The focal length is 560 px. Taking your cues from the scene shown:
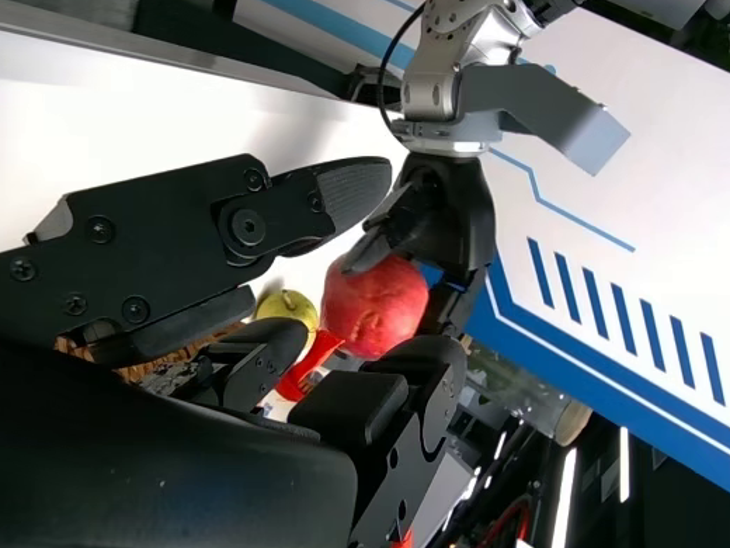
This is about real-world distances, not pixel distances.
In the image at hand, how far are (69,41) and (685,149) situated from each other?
821 mm

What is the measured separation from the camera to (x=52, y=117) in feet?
0.76

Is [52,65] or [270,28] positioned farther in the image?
[270,28]

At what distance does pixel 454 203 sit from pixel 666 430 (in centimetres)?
80.7

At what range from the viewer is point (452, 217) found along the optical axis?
403 millimetres

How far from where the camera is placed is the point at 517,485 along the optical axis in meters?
4.24

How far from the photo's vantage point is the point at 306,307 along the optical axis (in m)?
0.55

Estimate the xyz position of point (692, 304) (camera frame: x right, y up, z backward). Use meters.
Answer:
(0.514, -0.047, -0.862)

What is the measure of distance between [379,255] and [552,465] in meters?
4.23

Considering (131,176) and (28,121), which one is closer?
(28,121)

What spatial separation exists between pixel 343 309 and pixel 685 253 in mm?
686

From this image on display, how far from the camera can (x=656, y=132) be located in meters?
0.81

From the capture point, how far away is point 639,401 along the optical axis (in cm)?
97.6

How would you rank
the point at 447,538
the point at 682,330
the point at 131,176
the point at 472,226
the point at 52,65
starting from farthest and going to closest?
1. the point at 447,538
2. the point at 682,330
3. the point at 472,226
4. the point at 131,176
5. the point at 52,65

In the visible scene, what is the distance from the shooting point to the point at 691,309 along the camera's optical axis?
867mm

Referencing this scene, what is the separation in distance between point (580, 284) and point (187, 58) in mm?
819

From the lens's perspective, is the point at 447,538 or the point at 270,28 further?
the point at 447,538

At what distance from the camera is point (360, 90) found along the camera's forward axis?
3.159 feet

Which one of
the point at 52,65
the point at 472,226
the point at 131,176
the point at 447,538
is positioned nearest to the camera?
the point at 52,65

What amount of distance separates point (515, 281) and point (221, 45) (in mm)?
702

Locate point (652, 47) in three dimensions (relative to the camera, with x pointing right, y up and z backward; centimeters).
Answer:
(40.3, 31.9, -78.7)

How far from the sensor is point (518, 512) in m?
4.08

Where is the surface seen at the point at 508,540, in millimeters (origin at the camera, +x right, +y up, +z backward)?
(1068, -1975, -4014)
